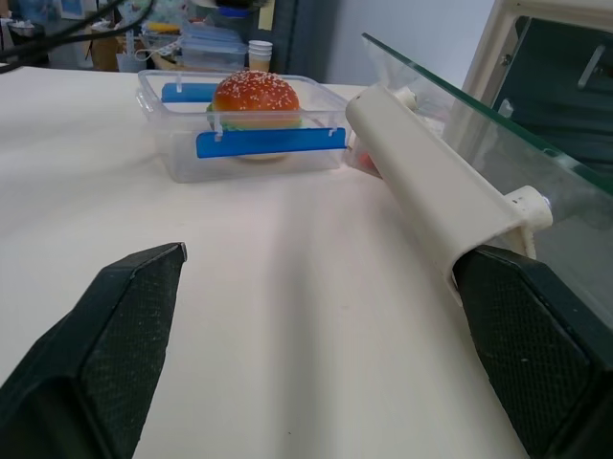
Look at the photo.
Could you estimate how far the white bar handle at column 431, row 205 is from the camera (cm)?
About 11.3 cm.

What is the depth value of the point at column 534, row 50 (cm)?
About 24.6 cm.

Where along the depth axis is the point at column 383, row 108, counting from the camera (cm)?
About 17.6 cm.

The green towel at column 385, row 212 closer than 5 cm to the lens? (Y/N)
I can't see the green towel here.

